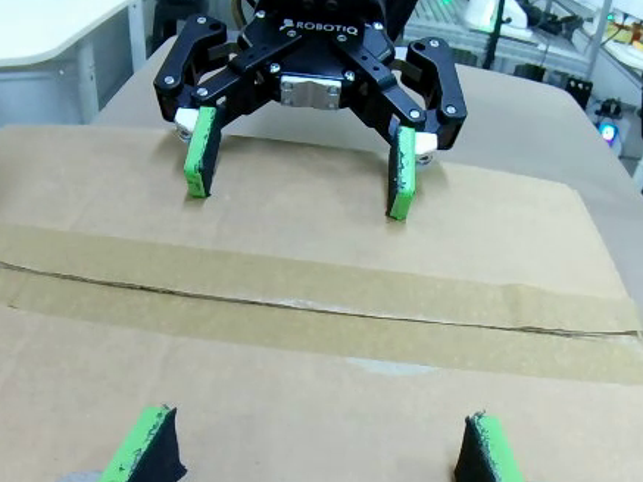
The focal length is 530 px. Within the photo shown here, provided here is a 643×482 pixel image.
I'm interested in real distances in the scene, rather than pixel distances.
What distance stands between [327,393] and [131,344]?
6.9 centimetres

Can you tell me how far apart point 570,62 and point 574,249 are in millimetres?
1457

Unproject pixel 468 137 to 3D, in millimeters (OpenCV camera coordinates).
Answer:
(158, -112, 552)

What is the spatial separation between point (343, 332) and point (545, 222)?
0.436ft

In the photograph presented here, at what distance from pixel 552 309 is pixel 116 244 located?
182 mm

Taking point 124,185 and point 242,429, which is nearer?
point 242,429

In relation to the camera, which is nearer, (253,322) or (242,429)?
(242,429)

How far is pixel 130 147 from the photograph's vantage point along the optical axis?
27.5 centimetres

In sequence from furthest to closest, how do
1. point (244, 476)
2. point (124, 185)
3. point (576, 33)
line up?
point (576, 33)
point (124, 185)
point (244, 476)

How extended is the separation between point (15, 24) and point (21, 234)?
2.864 feet

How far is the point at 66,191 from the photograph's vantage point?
23.6 centimetres

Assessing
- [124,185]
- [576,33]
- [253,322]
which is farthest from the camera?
[576,33]

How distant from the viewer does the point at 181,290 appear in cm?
19.4

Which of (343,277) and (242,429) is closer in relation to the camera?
(242,429)

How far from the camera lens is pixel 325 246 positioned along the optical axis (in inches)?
8.76

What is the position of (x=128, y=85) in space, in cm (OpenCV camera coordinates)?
(-22.8, -19.2, 60.0)

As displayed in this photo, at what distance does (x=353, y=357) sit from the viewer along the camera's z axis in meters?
0.177

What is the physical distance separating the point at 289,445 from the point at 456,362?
0.221 ft

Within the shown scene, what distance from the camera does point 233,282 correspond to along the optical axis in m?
0.199

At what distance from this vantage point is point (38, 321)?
0.175 metres

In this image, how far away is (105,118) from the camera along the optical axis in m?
0.529

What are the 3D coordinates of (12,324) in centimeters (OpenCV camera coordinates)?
(-11.4, 2.9, 17.2)

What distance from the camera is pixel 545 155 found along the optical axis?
1.791 ft
